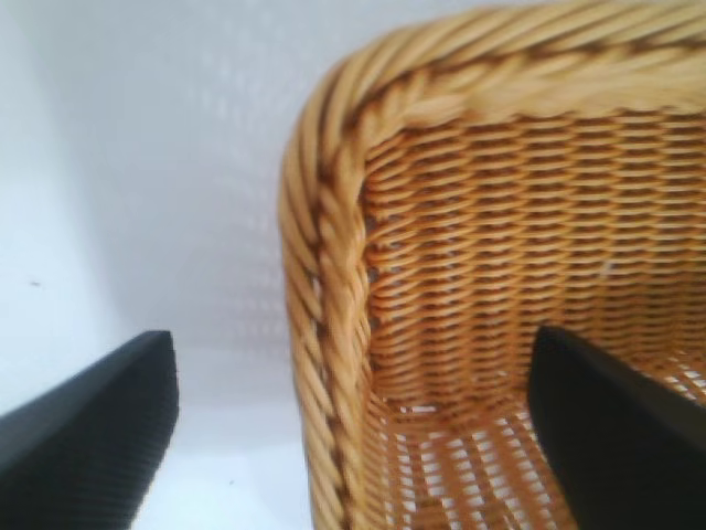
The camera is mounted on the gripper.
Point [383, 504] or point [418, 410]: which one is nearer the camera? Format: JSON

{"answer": "point [383, 504]"}

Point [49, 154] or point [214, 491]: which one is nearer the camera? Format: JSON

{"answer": "point [49, 154]"}

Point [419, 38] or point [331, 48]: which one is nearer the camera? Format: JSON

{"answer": "point [419, 38]"}

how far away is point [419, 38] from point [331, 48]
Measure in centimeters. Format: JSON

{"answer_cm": 8.8}

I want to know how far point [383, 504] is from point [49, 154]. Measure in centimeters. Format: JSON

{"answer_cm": 16.7}

